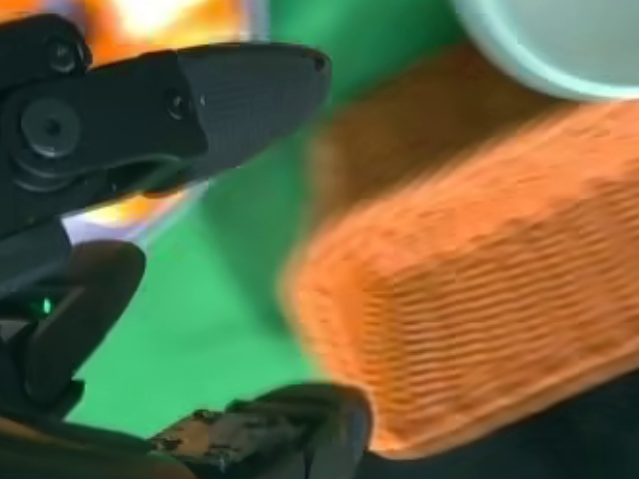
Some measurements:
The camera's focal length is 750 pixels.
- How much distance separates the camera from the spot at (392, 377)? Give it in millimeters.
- 392 mm
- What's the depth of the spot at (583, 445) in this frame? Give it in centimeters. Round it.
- 78 cm
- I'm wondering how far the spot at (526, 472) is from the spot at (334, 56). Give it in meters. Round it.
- 0.61 m
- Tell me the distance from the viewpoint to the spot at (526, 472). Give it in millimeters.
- 779 mm
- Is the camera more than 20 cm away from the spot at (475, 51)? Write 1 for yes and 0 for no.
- 1
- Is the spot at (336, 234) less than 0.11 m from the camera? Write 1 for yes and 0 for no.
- 0
